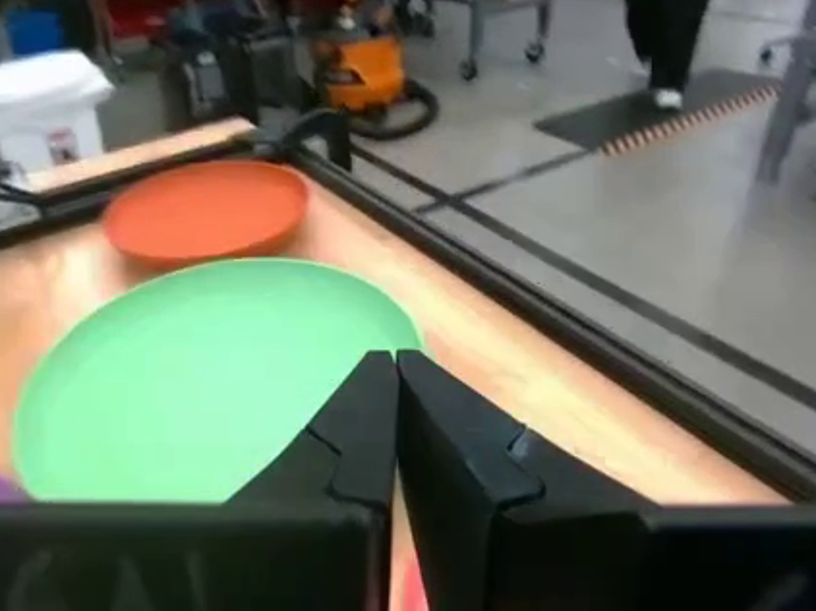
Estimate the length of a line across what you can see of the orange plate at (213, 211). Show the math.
Physical span ≈ 19.3 cm
Edge pixels: (105, 227), (308, 198)
Span in pixels = sqrt((308 - 105)^2 + (227 - 198)^2) = 205 px
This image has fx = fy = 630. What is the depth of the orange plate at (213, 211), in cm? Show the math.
Depth = focal length * physical span / span in pixels = 630 * 19.3 / 205 = 59.3 cm
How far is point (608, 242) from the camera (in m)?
2.130
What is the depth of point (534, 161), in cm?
270.3
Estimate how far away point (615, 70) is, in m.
3.641
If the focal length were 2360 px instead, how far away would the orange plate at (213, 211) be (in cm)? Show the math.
Depth = focal length * physical span / span in pixels = 2360 * 19.3 / 205 = 222.2 cm
